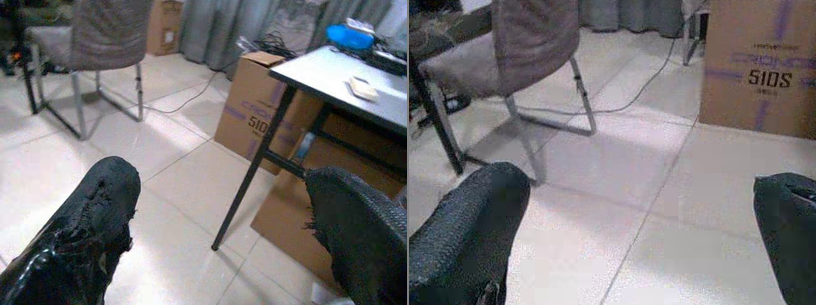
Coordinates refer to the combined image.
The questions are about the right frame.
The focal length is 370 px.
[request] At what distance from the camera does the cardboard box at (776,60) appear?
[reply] 130 centimetres
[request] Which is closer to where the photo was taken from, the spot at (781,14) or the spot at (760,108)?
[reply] the spot at (781,14)
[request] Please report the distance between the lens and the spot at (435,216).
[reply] 7 centimetres
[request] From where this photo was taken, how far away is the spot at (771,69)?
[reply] 132 centimetres
